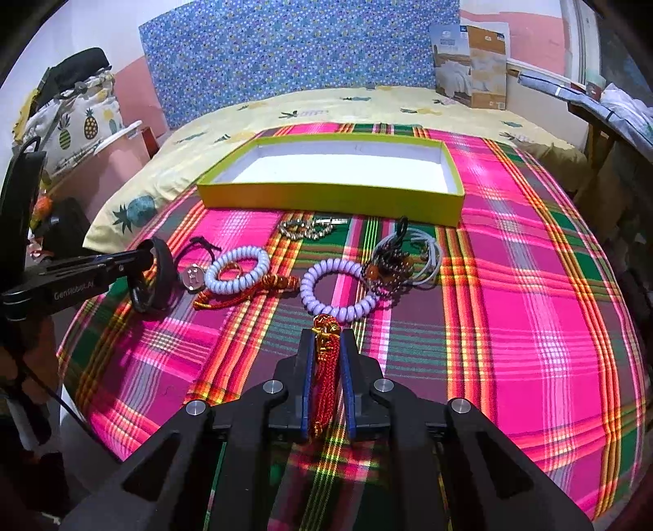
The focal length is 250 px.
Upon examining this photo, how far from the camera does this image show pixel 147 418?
112 millimetres

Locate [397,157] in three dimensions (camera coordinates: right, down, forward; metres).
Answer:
(0.098, -0.159, 0.307)

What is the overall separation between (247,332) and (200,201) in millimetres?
215

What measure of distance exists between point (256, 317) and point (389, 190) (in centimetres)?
14.6

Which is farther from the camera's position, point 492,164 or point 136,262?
point 492,164

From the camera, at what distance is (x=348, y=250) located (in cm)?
19.9

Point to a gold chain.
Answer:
[306,229]

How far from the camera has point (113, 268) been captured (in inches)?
5.27

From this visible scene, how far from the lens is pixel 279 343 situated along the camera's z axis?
149 mm

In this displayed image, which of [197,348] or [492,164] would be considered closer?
[197,348]

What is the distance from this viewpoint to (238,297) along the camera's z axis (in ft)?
0.567

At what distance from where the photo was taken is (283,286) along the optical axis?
6.53 inches

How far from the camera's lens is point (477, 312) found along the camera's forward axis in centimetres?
14.6

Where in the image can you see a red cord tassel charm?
(325,368)

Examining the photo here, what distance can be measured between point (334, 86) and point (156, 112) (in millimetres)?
1105

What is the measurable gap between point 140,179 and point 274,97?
3.103 feet

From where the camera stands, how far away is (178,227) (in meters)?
0.253

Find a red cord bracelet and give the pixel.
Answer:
[245,294]

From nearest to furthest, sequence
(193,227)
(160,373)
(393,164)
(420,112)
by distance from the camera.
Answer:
(160,373) → (193,227) → (393,164) → (420,112)

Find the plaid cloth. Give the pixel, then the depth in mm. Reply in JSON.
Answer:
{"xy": [510, 286], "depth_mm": 156}

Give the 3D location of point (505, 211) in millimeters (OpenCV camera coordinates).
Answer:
(196, -69, 217)

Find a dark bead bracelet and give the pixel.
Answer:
(392,262)
